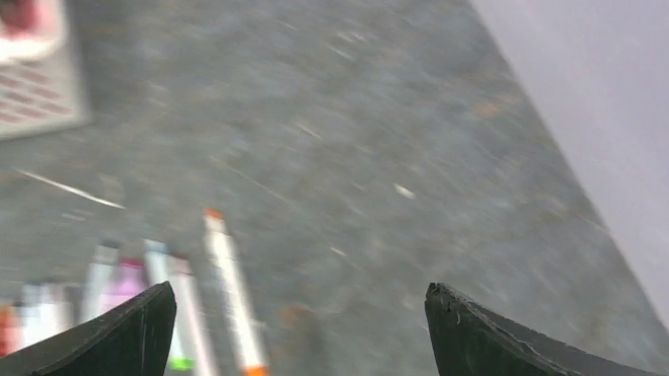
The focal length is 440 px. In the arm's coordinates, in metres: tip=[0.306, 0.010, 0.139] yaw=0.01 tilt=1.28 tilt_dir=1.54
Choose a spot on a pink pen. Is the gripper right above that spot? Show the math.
Pink pen: at (129, 284)
Going straight down, the gripper lands at: (275, 350)
Gap right in the image ≈ -0.090 m
Gap up in the image ≈ 0.036 m
Image right, in the arm's axes = (cos(yaw), sin(yaw)) = (cos(0.01), sin(0.01)) = (1.000, 0.010)
Image up, in the arm's axes = (-sin(yaw), cos(yaw)) = (-0.010, 1.000)
Move = gap right × image right + gap up × image up = -0.090 × (1.000, 0.010) + 0.036 × (-0.010, 1.000) = (-0.090, 0.035) m
Target = tip + move = (0.306, 0.010) + (-0.090, 0.035) = (0.216, 0.045) m
Distance to move = √((-0.090)² + 0.035²) = 0.097 m
Lined up (within 0.02 m)? 0.097 ≥ 0.02, so no
